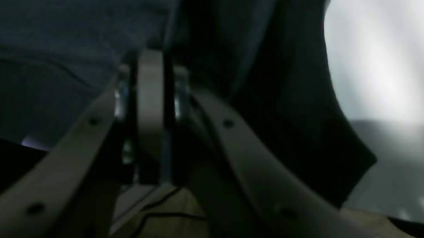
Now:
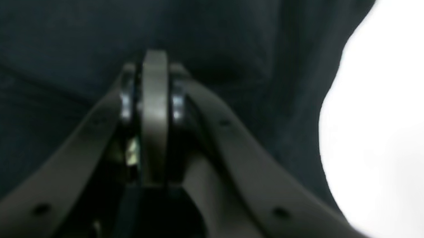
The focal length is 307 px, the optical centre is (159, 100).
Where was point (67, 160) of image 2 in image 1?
on the gripper
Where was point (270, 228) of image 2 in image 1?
on the gripper
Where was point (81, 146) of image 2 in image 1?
on the gripper
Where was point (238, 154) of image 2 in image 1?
on the gripper
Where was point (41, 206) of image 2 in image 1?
on the gripper
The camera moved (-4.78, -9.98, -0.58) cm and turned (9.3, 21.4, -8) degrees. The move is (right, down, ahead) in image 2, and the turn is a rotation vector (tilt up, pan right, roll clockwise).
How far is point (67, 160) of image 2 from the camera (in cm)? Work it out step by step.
In image 1: it moves with the camera, so can't triangulate
Depth ≈ 7.2 cm
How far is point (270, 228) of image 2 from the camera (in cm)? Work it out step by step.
In image 1: it moves with the camera, so can't triangulate
Depth ≈ 5.4 cm
